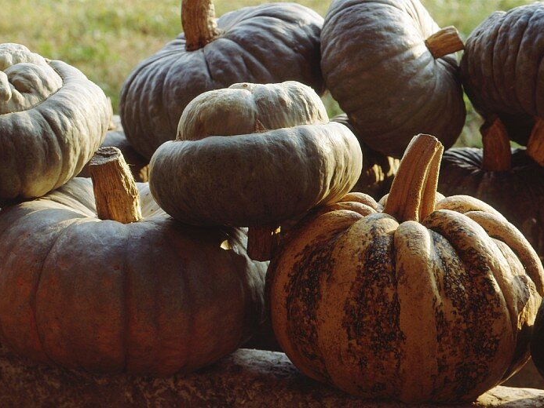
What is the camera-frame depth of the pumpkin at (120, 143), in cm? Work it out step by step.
Edges: (78, 174), (146, 174)
Actual size across the view ≈ 26.8 cm
Size in the image = 146 - 78 = 68 px
Focal length ≈ 770 px
Depth = focal length × actual size / size in the image = 770 × 26.8 / 68 = 303.5 cm
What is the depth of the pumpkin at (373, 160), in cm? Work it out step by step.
Edges: (331, 119), (395, 174)
Actual size across the view ≈ 30.6 cm
Size in the image = √((395 - 331)² + (174 - 119)²) = 84 px
Depth = focal length × actual size / size in the image = 770 × 30.6 / 84 = 280.5 cm
